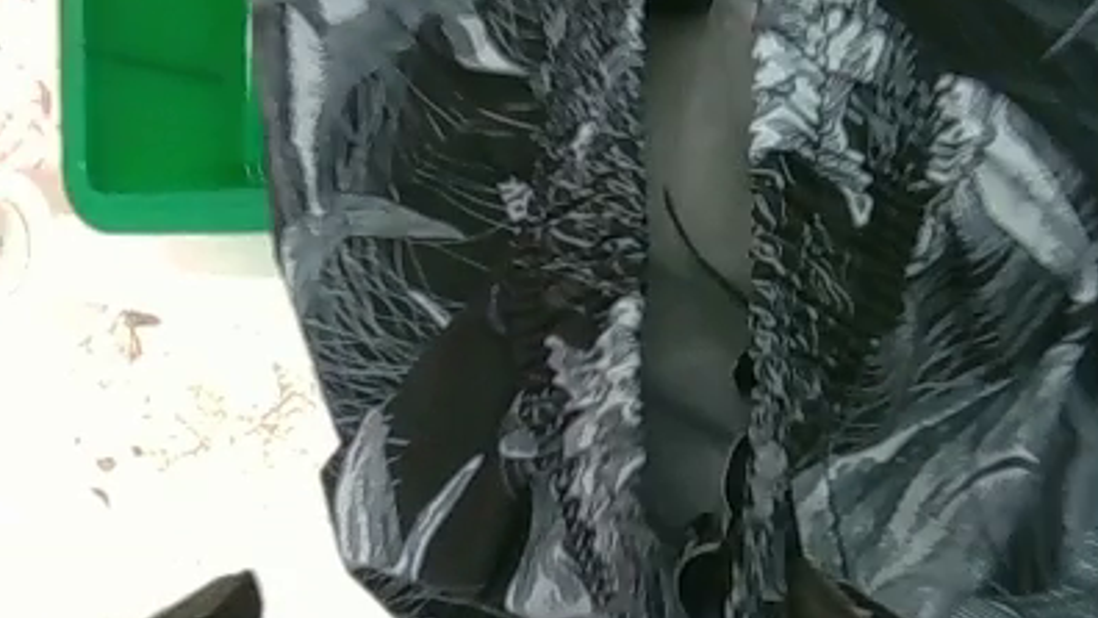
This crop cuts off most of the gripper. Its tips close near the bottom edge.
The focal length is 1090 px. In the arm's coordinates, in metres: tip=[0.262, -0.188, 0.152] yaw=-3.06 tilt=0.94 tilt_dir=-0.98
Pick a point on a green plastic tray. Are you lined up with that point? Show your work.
Green plastic tray: at (164, 153)
Spot straight below the gripper: (611, 569)
Gap right in the picture ≈ -0.193 m
Gap up in the picture ≈ 0.095 m
Picture right, in the arm's axes = (cos(yaw), sin(yaw)) = (cos(-3.06), sin(-3.06)) = (-0.997, -0.082)
Picture up, in the arm's axes = (-sin(yaw), cos(yaw)) = (0.082, -0.997)
Move = gap right × picture right + gap up × picture up = -0.193 × (-0.997, -0.082) + 0.095 × (0.082, -0.997) = (0.200, -0.079) m
Target = tip + move = (0.262, -0.188) + (0.200, -0.079) = (0.462, -0.267) m
Length of the move = √(0.200² + (-0.079)²) = 0.215 m
Lined up (within 0.02 m)? 0.215 ≥ 0.02, so no
